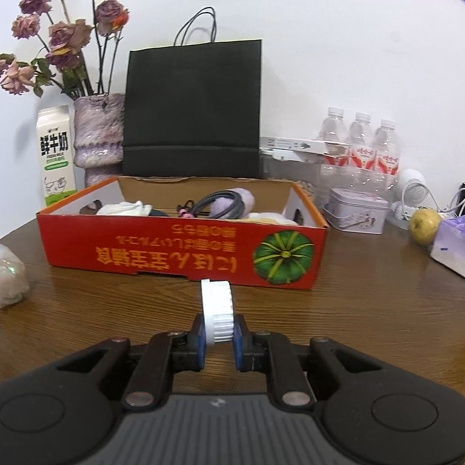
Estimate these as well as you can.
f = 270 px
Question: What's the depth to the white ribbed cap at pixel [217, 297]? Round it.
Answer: ~5 in

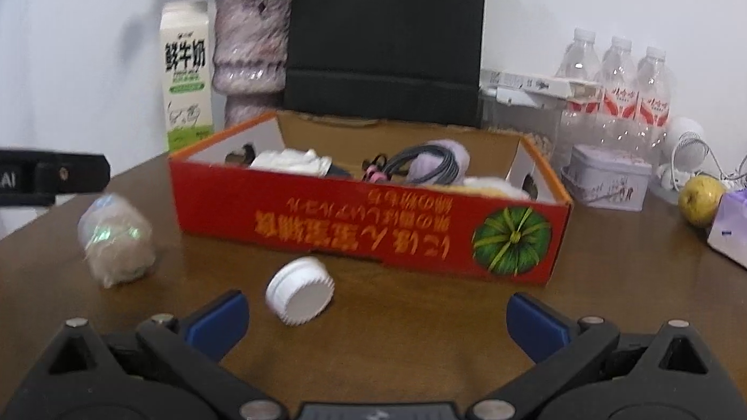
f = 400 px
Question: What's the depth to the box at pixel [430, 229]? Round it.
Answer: ~11 in

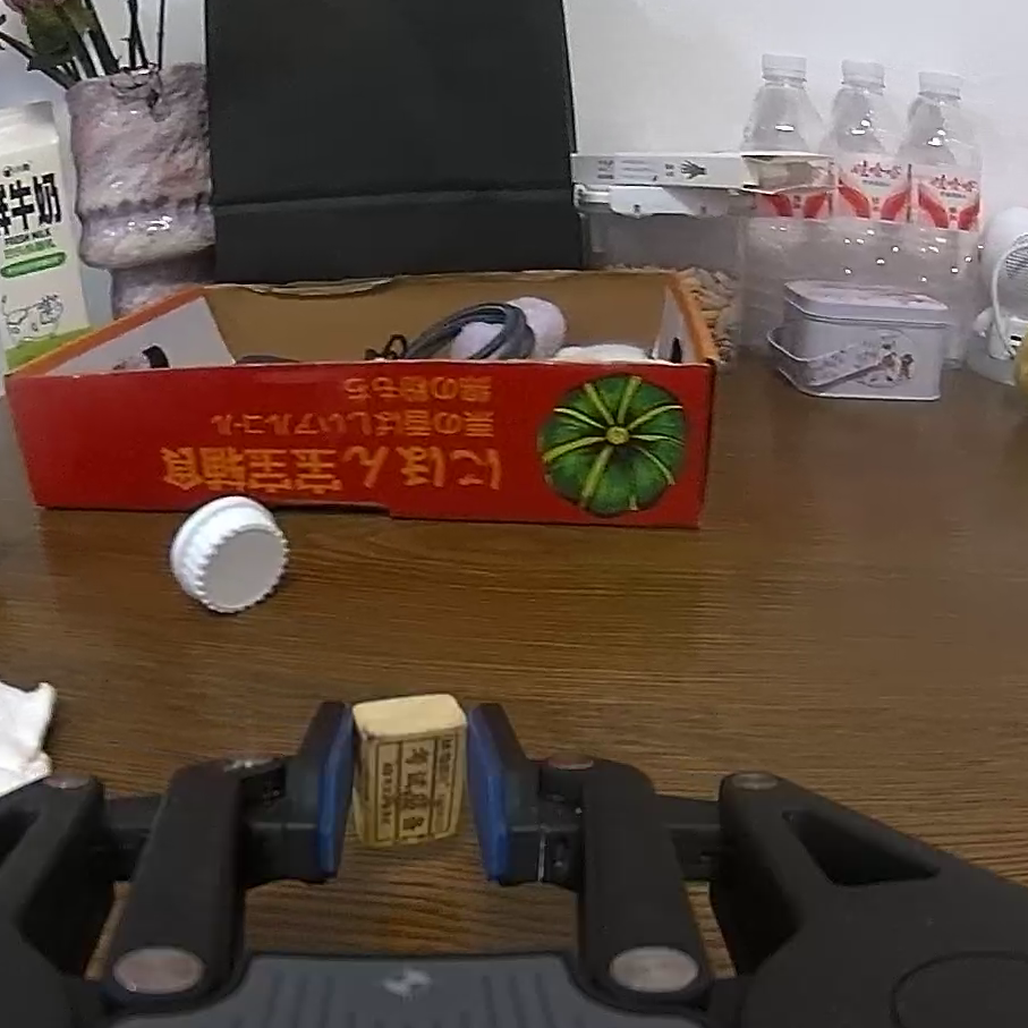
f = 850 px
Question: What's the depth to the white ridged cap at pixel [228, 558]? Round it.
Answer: ~11 in

